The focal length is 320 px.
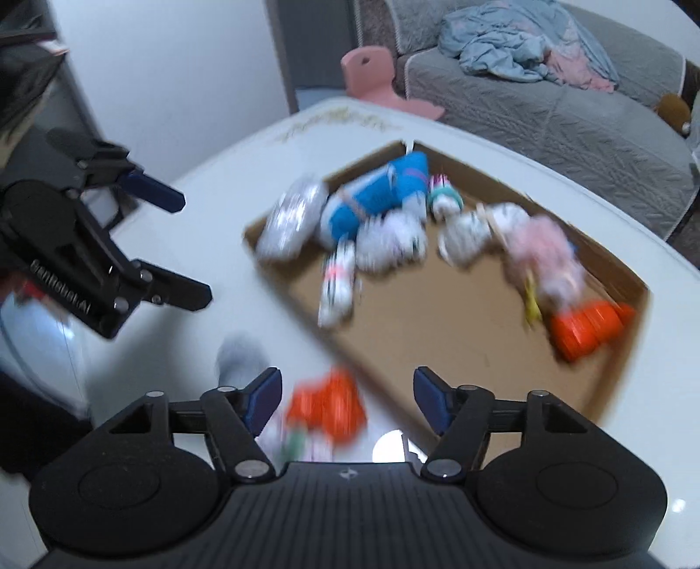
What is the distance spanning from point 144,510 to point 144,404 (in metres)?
0.04

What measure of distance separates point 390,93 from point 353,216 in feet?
3.10

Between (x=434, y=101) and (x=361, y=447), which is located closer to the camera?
(x=361, y=447)

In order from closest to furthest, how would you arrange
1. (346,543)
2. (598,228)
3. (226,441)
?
(346,543), (226,441), (598,228)

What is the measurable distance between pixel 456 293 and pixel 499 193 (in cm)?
11.7

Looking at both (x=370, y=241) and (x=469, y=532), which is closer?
(x=469, y=532)

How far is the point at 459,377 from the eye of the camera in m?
0.21

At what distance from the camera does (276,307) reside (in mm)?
265

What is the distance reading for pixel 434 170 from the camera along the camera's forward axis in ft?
1.06

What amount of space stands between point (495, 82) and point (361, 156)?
73.0 centimetres

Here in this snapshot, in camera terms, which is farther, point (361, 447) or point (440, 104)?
point (440, 104)

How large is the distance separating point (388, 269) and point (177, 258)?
0.747 feet

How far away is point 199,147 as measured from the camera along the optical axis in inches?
39.70

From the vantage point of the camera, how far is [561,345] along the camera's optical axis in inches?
7.88

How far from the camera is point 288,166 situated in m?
0.40

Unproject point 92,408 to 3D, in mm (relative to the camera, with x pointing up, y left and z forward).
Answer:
(-115, 259, 224)

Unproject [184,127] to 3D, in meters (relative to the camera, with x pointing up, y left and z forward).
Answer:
(0.593, 0.602, 0.916)

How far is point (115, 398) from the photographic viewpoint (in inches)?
8.97

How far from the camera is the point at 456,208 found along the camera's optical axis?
277mm

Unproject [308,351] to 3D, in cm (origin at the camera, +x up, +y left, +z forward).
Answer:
(-4.4, 3.3, 24.0)

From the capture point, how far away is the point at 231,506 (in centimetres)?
4.3

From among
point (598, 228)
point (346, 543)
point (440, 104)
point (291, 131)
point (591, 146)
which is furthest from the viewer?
point (440, 104)

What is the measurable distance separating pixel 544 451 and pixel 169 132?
1.23 metres
